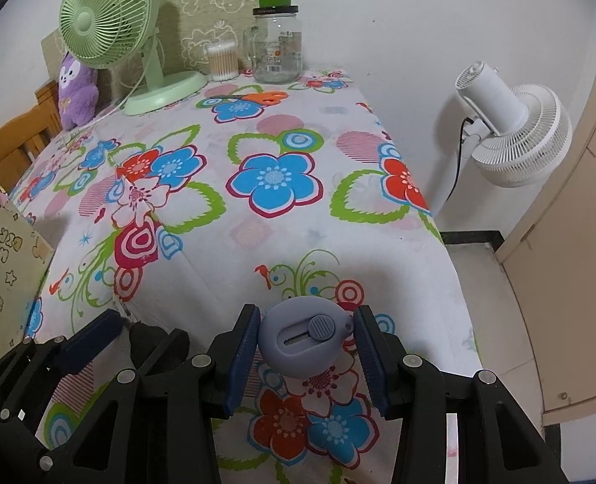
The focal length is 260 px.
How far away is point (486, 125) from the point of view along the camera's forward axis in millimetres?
400

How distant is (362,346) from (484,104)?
53.2 cm

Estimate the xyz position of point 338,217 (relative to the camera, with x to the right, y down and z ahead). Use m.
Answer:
(0.029, -0.018, 0.186)

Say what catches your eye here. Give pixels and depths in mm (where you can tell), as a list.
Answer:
- white floor fan (514, 132): 353 mm
- grey oval box cutter (302, 338): 111 mm
- wooden chair (11, 144)

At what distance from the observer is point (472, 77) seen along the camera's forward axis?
1.123 feet

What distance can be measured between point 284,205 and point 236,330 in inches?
4.63

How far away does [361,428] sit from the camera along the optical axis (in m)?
0.102

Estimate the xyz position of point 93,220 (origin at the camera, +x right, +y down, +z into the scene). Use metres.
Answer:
(-0.201, -0.022, 0.194)

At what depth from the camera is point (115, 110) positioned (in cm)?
38.8

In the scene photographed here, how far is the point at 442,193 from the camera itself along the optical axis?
772mm

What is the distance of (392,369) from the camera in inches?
2.77

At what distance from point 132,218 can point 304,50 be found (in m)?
0.479

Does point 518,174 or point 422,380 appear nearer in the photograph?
point 422,380

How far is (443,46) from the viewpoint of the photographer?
1.293ft

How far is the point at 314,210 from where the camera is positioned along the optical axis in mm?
191

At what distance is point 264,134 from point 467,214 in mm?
967

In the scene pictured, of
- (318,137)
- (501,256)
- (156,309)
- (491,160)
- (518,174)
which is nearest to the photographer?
(156,309)

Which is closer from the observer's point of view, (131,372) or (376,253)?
(131,372)
